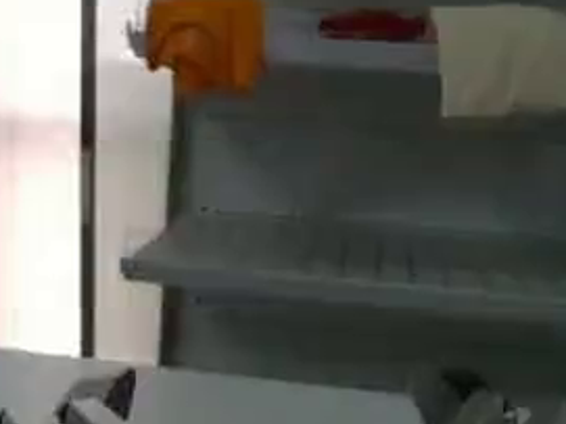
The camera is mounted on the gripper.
**Question:** What's the range from the camera to the point at (491, 168)? [metres] Digits only.
**Answer:** 1.40

**Question:** What's the z-distance of the point at (280, 24) from the camera? [metres] Digits only.
**Answer:** 1.37

**Question:** Guess how far the point at (145, 184) is from the lens. [metres] Digits only.
**Answer:** 1.59

